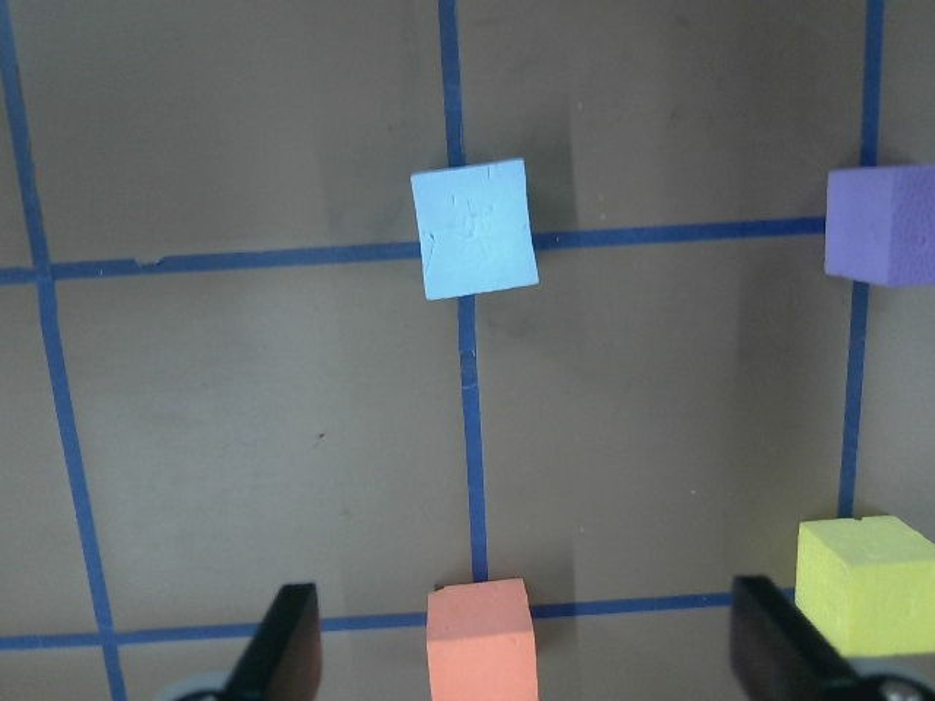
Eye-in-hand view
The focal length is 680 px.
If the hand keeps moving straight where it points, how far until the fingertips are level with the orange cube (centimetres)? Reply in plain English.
About 21.7 cm, forward only.
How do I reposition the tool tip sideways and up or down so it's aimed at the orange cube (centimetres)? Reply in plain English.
Correction is 0.9 cm to the left and 12.5 cm down.
